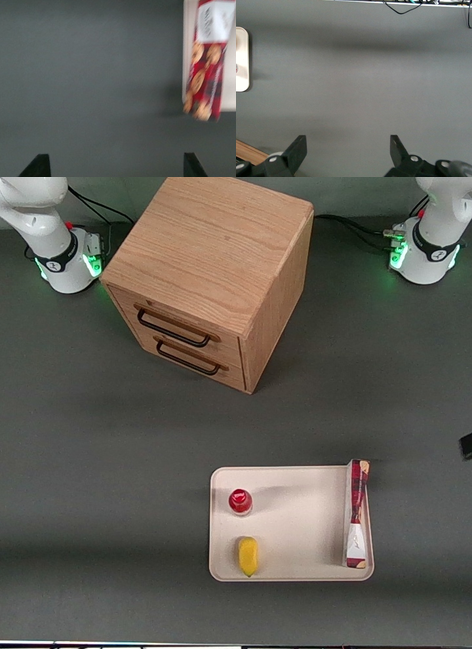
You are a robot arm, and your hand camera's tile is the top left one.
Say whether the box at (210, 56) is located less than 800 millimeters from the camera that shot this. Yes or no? yes
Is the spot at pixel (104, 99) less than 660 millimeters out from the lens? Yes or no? yes
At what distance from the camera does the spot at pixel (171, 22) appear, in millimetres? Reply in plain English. The depth is 480 millimeters.
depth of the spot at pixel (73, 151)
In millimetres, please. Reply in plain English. Depth: 541 millimeters.
